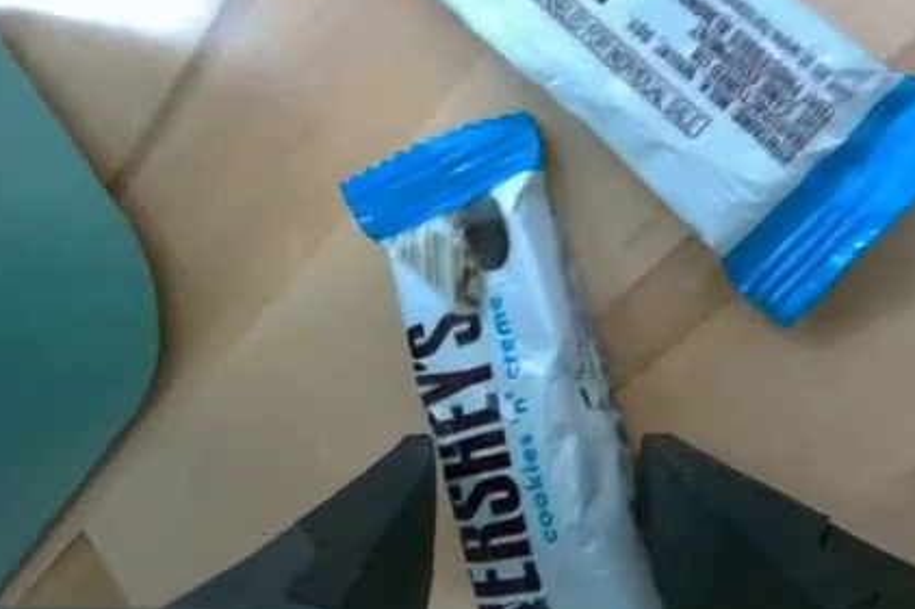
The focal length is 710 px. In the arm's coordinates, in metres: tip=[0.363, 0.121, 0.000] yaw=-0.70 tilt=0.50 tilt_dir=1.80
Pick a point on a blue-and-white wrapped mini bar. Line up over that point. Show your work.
Blue-and-white wrapped mini bar: at (514, 389)
Going straight down, the gripper lands at: (541, 464)
Gap right in the image ≈ -0.003 m
Gap up in the image ≈ 0.012 m
Image right, in the arm's axes = (cos(yaw), sin(yaw)) = (cos(-0.70), sin(-0.70)) = (0.765, -0.644)
Image up, in the arm's axes = (-sin(yaw), cos(yaw)) = (0.644, 0.765)
Move = gap right × image right + gap up × image up = -0.003 × (0.765, -0.644) + 0.012 × (0.644, 0.765) = (0.005, 0.011) m
Target = tip + move = (0.363, 0.121) + (0.005, 0.011) = (0.368, 0.132) m
Length of the move = √(0.005² + 0.011²) = 0.012 m
Lined up already (within 0.02 m)? 0.012 < 0.02, so yes
